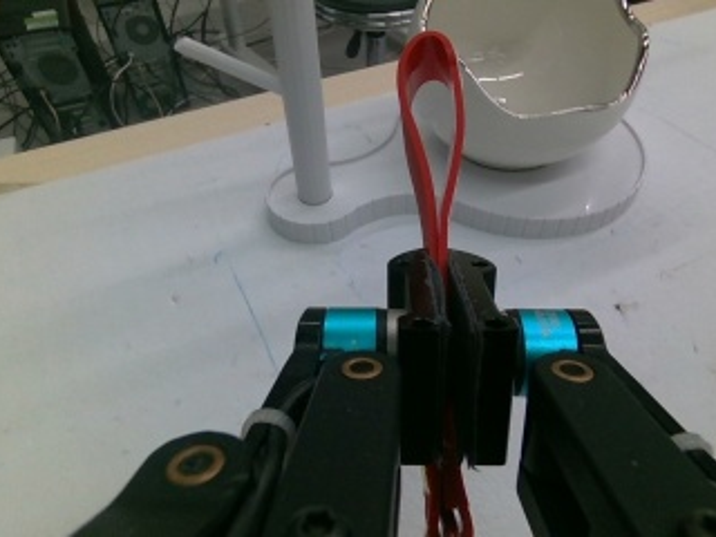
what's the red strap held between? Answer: the black gripper jaws
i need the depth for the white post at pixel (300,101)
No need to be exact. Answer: 24 centimeters.
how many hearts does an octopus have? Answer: an octopus has three hearts.
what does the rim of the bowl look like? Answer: it's wavy and uneven with a shiny silver edge.
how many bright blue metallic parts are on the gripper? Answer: there are two bright blue metallic parts.
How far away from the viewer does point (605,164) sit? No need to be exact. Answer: 30 centimeters.
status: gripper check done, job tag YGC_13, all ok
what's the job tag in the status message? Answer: YGC_13
